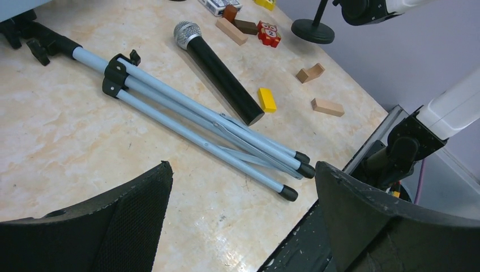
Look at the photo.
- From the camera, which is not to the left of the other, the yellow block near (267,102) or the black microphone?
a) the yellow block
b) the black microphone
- a)
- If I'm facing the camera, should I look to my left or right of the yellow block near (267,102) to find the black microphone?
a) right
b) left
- a)
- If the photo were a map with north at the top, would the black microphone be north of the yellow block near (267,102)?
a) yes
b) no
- a)
